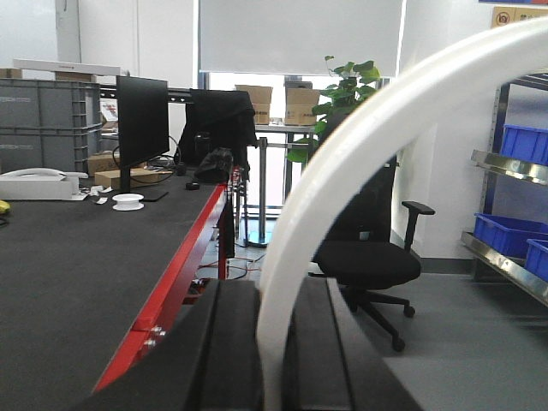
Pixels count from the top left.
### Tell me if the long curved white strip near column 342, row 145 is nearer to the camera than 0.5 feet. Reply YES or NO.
YES

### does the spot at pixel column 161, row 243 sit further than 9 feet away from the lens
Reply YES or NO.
NO

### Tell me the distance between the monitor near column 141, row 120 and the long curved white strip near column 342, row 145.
4.9 feet

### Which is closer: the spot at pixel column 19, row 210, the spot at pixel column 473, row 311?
The spot at pixel column 19, row 210

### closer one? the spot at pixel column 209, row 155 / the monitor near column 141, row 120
The monitor near column 141, row 120

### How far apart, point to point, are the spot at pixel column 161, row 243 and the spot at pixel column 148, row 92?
2.1 feet

